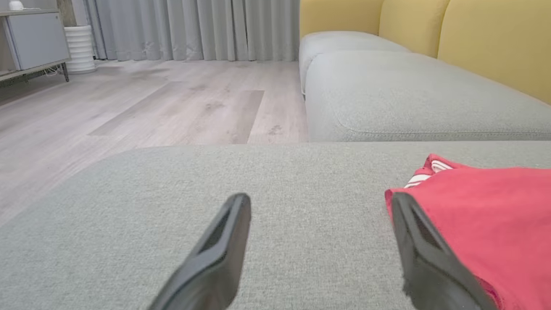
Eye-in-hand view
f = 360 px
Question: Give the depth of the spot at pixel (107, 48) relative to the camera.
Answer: 373.6 cm

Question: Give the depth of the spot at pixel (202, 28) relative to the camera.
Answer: 363.0 cm

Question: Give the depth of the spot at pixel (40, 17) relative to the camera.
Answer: 244.8 cm

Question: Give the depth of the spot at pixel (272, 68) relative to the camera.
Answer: 326.0 cm

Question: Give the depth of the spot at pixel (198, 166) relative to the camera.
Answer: 42.0 cm

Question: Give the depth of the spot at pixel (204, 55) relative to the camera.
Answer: 372.2 cm

